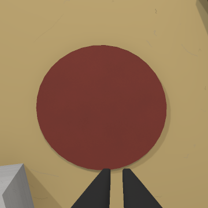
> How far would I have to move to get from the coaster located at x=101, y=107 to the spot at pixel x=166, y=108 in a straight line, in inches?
around 1.9 inches
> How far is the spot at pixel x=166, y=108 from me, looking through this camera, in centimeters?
around 20.6 centimeters
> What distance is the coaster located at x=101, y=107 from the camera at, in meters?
around 0.203 meters
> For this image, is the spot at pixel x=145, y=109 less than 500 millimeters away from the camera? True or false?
true
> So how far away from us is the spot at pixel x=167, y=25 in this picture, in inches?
around 7.5 inches
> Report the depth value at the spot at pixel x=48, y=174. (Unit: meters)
around 0.225 meters
